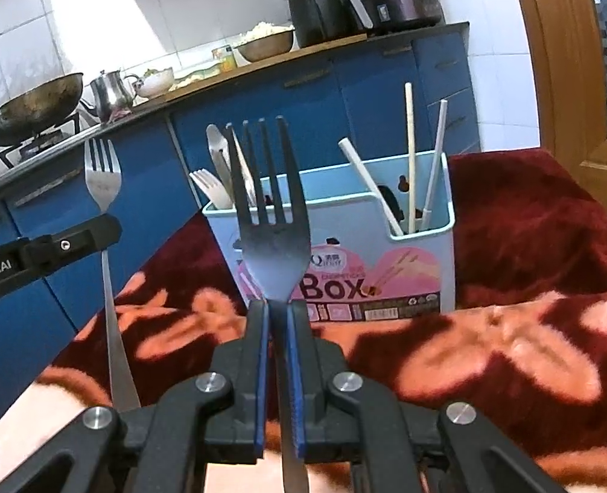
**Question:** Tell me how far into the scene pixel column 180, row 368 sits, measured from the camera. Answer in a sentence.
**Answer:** From where the picture was taken, pixel column 180, row 368 is about 288 mm away.

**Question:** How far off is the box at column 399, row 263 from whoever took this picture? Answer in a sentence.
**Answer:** The box at column 399, row 263 has a depth from the camera of 258 mm.

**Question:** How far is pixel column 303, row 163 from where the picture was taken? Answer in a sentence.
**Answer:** From the look of it, pixel column 303, row 163 is 920 mm from the camera.

